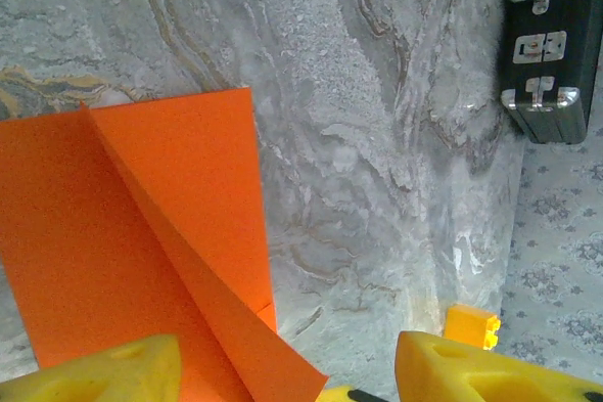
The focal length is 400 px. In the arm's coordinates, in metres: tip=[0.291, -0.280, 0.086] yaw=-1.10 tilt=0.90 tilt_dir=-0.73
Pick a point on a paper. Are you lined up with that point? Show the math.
Paper: at (125, 213)
Going straight down, the gripper lands at: (135, 286)
Gap right in the image: about -0.002 m
Gap up in the image: about 0.026 m
Image right, in the arm's axes = (cos(yaw), sin(yaw)) = (cos(-1.10), sin(-1.10)) = (0.454, -0.891)
Image up, in the arm's axes = (-sin(yaw), cos(yaw)) = (0.891, 0.454)
Move = gap right * image right + gap up * image up = -0.002 * (0.454, -0.891) + 0.026 * (0.891, 0.454) = (0.022, 0.014) m
Target = tip + move = (0.291, -0.280) + (0.022, 0.014) = (0.313, -0.266) m
Distance to move = sqrt(0.022^2 + 0.014^2) = 0.026 m
Lined up (within 0.02 m)? 0.026 >= 0.02, so no
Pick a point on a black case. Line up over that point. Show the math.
Black case: at (554, 29)
Going straight down, the gripper lands at: (135, 286)
Gap right in the image: about 0.398 m
Gap up in the image: about 0.152 m
Image right, in the arm's axes = (cos(yaw), sin(yaw)) = (cos(-1.10), sin(-1.10)) = (0.454, -0.891)
Image up, in the arm's axes = (-sin(yaw), cos(yaw)) = (0.891, 0.454)
Move = gap right * image right + gap up * image up = 0.398 * (0.454, -0.891) + 0.152 * (0.891, 0.454) = (0.316, -0.286) m
Target = tip + move = (0.291, -0.280) + (0.316, -0.286) = (0.607, -0.566) m
Distance to move = sqrt(0.316^2 + (-0.286)^2) = 0.426 m
Lined up already (within 0.02 m)? 0.426 >= 0.02, so no
